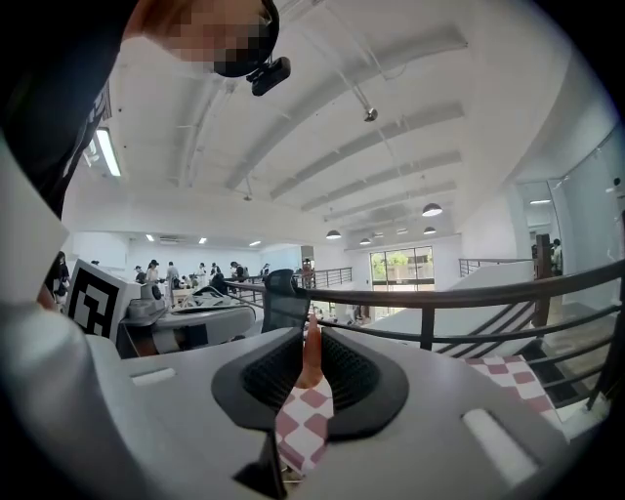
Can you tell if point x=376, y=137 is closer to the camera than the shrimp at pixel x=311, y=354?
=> no
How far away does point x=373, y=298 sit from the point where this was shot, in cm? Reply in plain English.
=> Relative to the camera, point x=373, y=298 sits at a depth of 72.2 centimetres.
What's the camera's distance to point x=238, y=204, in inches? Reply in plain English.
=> Point x=238, y=204 appears at a camera distance of 159.0 inches.
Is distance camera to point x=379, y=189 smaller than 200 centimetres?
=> no
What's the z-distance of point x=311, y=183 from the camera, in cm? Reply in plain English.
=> Relative to the camera, point x=311, y=183 sits at a depth of 412.2 centimetres.
